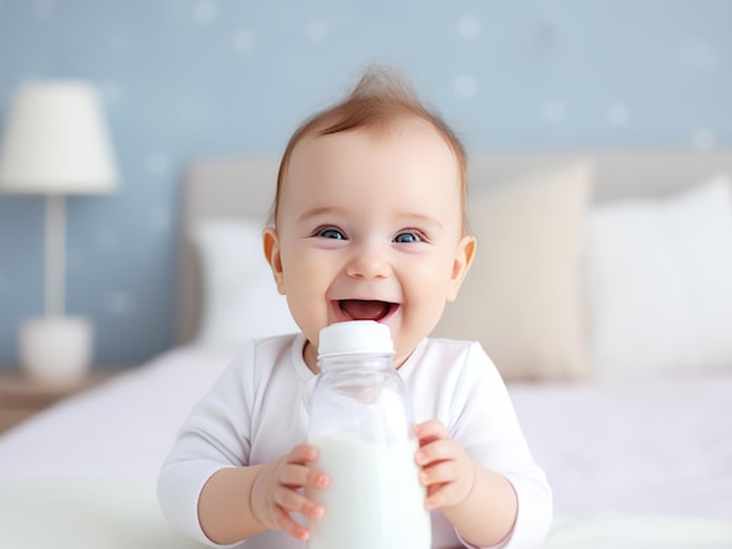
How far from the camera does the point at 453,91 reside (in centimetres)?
306

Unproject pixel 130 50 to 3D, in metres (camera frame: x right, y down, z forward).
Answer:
(-0.71, -0.68, 3.21)

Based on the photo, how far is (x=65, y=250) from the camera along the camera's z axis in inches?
129

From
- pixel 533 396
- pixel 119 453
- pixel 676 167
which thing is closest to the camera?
pixel 119 453

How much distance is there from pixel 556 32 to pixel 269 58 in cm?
83

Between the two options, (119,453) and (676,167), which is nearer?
(119,453)

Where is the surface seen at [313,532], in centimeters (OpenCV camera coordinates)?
(-4, 19, 80)

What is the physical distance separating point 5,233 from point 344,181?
264cm

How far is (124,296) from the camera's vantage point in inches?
129

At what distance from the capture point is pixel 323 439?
31.5 inches

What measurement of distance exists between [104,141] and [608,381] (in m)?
1.62

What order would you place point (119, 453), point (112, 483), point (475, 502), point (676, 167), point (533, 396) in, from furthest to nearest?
point (676, 167) → point (533, 396) → point (119, 453) → point (112, 483) → point (475, 502)

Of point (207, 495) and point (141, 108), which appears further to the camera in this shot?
point (141, 108)

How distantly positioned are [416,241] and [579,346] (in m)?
1.44

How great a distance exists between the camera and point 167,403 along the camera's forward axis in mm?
1974

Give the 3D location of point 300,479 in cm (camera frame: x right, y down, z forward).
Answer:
(-5, 15, 79)

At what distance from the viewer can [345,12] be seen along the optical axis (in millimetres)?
3091

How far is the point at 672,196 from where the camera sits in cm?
291

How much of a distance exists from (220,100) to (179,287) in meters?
0.57

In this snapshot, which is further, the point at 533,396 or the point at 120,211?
the point at 120,211

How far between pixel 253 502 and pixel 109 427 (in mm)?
979

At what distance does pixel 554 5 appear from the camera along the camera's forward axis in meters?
3.02

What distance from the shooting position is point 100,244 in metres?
3.26
